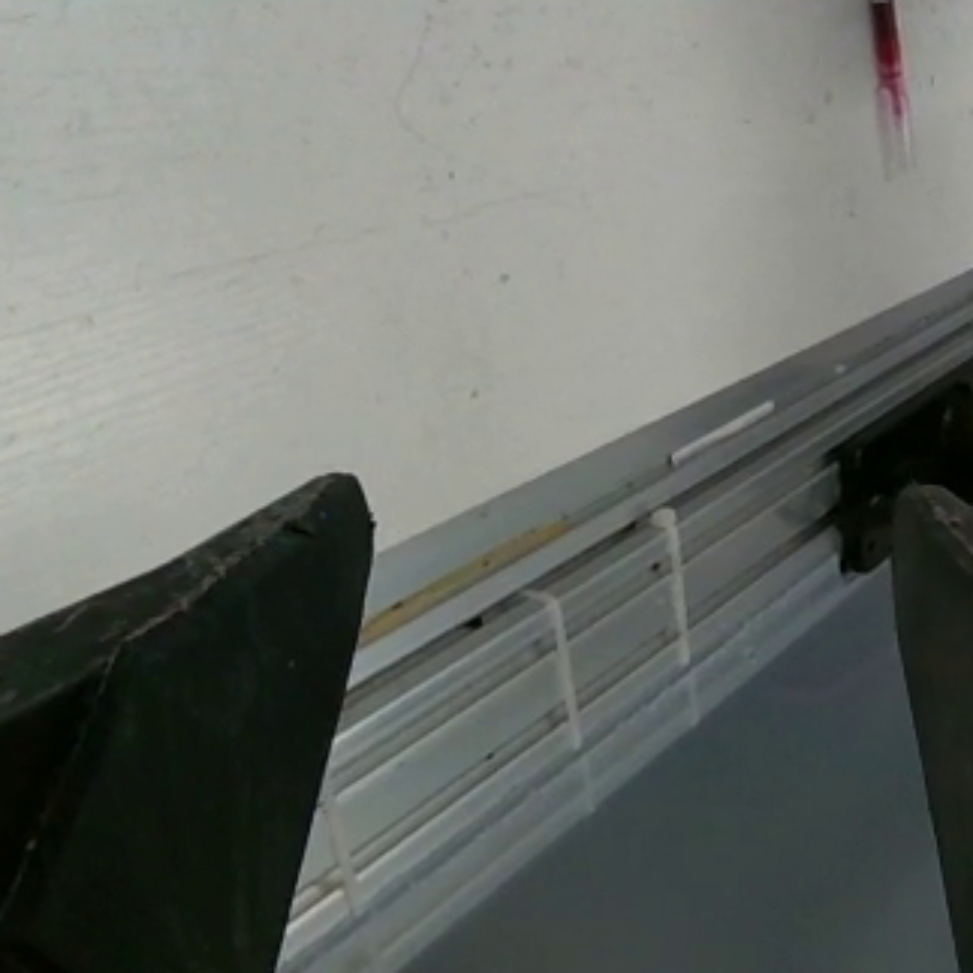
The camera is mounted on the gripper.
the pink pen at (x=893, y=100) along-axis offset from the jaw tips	15 in
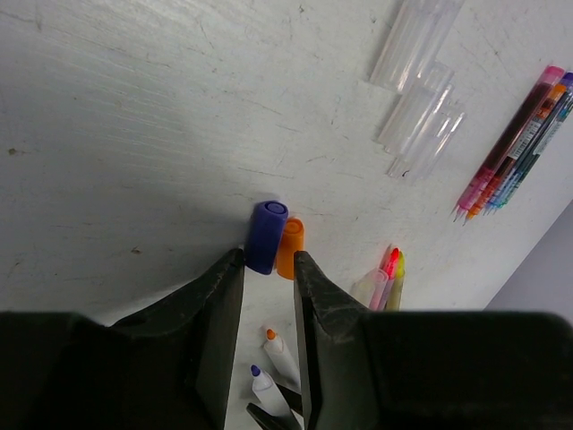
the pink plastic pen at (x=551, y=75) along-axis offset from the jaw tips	6 in
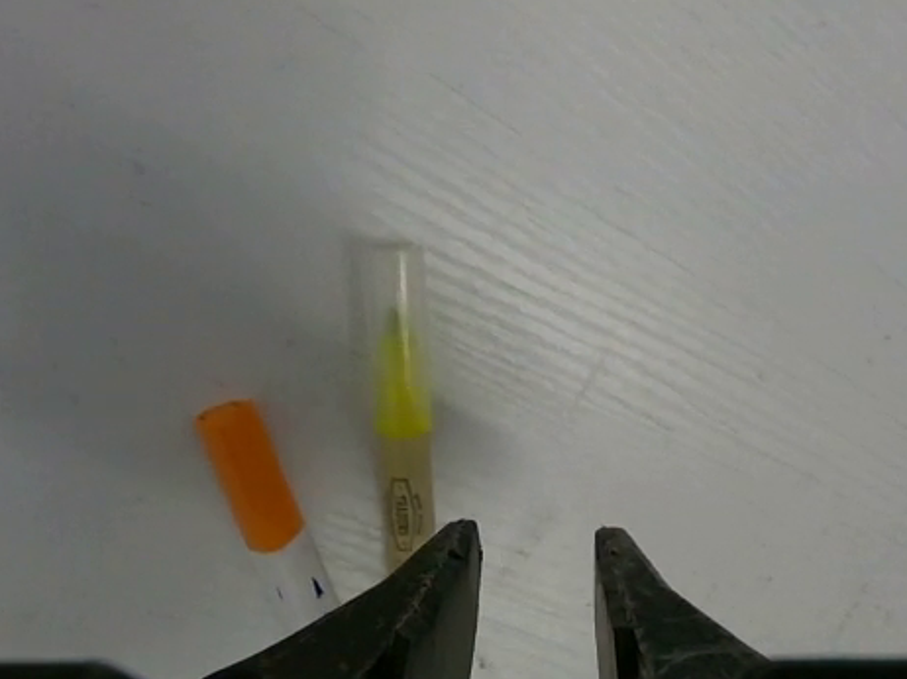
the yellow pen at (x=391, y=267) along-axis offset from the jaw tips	2 in
